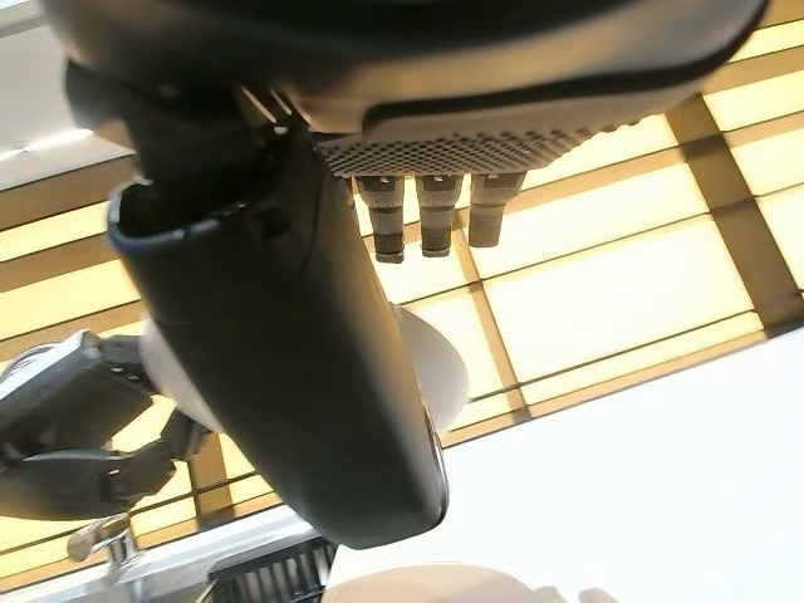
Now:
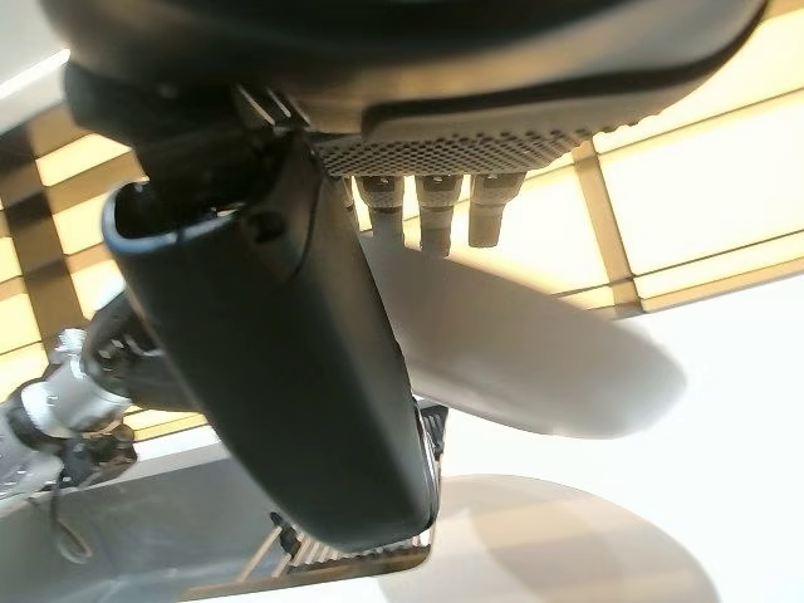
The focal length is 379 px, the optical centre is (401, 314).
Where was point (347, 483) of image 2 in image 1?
on the gripper
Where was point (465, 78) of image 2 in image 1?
on the gripper
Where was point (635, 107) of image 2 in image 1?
on the gripper
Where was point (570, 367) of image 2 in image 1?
hidden
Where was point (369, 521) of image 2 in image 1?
on the gripper
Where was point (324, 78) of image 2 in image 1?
on the gripper
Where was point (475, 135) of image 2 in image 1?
on the gripper
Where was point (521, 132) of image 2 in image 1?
on the gripper
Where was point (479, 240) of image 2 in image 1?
on the gripper
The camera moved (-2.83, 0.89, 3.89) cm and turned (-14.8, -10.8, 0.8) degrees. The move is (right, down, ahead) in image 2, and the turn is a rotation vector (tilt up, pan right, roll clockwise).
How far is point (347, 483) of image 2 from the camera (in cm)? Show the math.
In image 1: it moves with the camera, so can't triangulate
Depth by eye ≈ 7.9 cm
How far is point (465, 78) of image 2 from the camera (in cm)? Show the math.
In image 1: it moves with the camera, so can't triangulate
Depth by eye ≈ 5.0 cm
